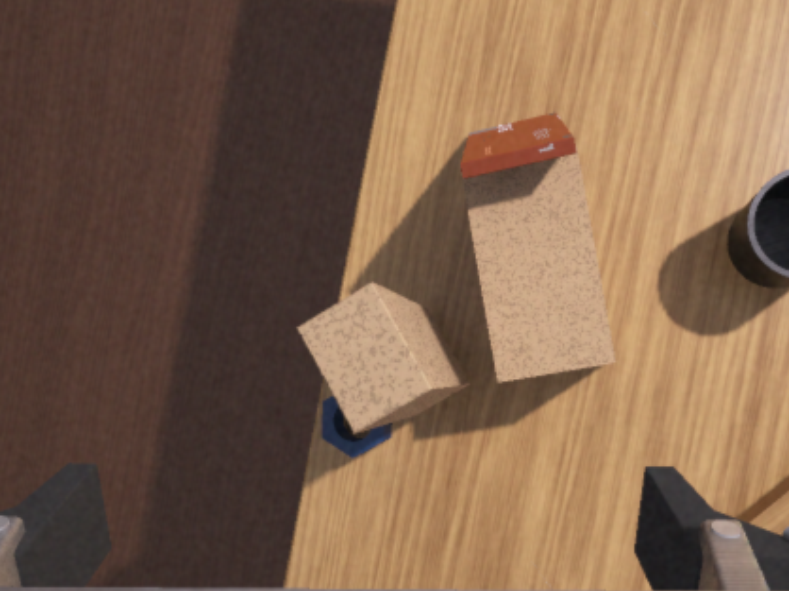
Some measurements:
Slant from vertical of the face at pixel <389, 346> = 90 deg
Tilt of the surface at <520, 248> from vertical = 90 deg
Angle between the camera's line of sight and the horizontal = 76 deg
